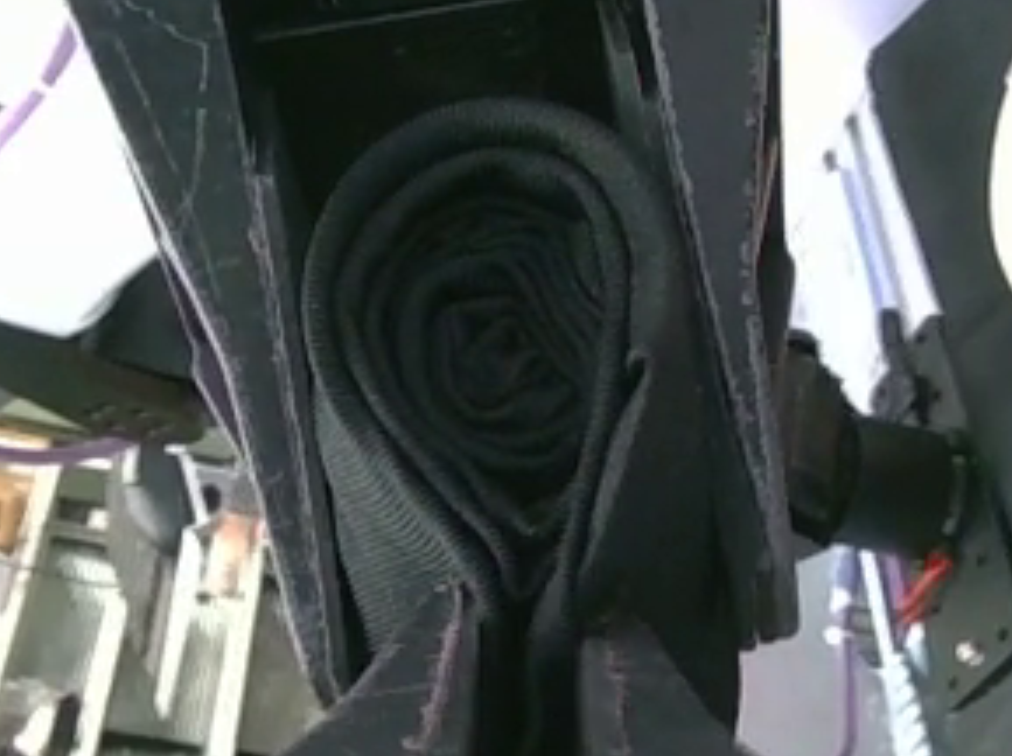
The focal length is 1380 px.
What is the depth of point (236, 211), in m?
0.160
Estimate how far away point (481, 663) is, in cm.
12.8
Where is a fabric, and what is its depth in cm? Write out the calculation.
Location: (516, 386)
Endpoints: (334, 512), (710, 445)
Apparent size = sqrt((710 - 334)^2 + (512 - 445)^2) = 382 px
Physical size: about 4.1 cm
Distance from the camera = focal length * physical size / apparent size = 1380 * 4.1 / 382 = 14.8 cm
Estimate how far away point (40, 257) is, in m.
0.433
